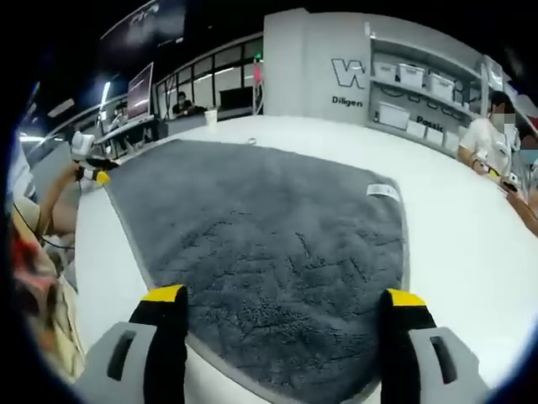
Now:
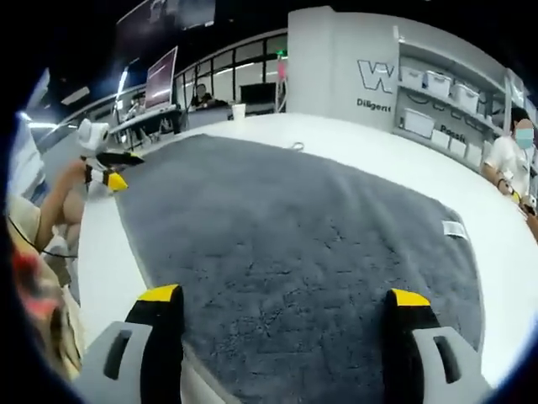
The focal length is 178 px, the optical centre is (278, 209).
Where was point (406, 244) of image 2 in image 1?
[313, 199]
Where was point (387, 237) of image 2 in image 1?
[295, 195]
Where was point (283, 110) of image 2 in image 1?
[261, 112]
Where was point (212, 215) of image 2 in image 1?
[171, 191]
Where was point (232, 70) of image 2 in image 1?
[211, 76]
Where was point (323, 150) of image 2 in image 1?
[274, 143]
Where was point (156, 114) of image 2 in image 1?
[137, 125]
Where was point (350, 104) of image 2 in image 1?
[325, 102]
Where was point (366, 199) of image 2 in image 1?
[290, 172]
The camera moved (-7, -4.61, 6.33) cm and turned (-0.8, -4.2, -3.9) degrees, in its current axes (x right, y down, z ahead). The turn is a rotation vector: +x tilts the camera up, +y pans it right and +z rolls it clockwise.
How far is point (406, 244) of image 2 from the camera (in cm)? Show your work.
In image 1: (313, 199)
Lens distortion: too large to triangulate
Estimated depth ≈ 14.1 cm
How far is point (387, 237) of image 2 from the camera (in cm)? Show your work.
In image 1: (295, 195)
Lens distortion: too large to triangulate
Estimated depth ≈ 15.0 cm
